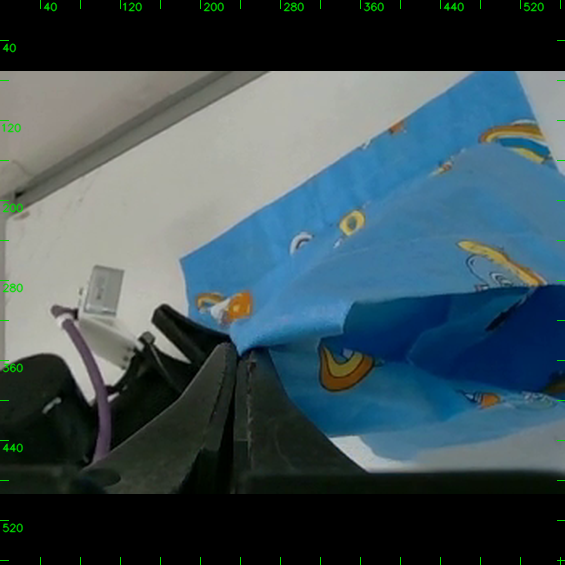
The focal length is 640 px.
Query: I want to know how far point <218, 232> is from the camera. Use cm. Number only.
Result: 61.7
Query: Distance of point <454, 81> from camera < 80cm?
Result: Yes.
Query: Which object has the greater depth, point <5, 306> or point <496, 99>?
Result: point <5, 306>
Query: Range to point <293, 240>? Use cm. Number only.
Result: 54.7
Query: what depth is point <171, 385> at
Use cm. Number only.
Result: 44.2
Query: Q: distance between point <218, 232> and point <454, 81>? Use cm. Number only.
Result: 26.1
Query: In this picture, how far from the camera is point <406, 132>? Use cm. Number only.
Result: 48.6
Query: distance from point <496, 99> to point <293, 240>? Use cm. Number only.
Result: 19.7
